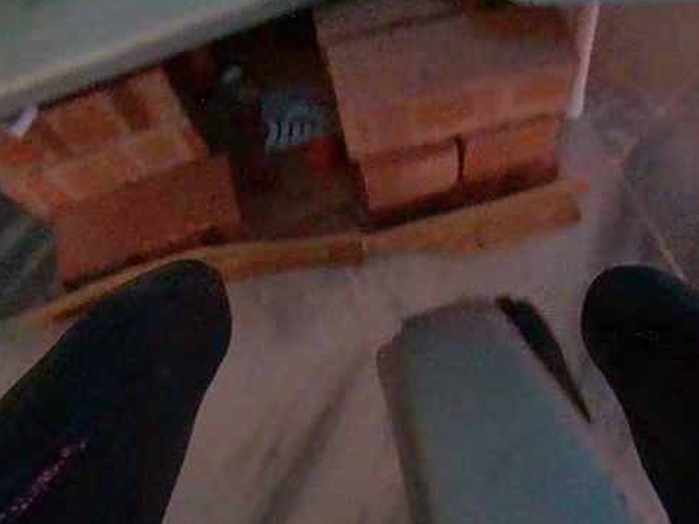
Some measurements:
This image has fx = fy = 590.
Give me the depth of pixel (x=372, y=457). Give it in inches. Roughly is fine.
22in.
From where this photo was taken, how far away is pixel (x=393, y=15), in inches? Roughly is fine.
20in.
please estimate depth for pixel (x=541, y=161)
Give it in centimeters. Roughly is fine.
57cm.
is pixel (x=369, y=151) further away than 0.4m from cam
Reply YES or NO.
YES.
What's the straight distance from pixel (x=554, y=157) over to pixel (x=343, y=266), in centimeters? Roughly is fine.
24cm.
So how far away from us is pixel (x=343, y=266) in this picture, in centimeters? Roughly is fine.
63cm.
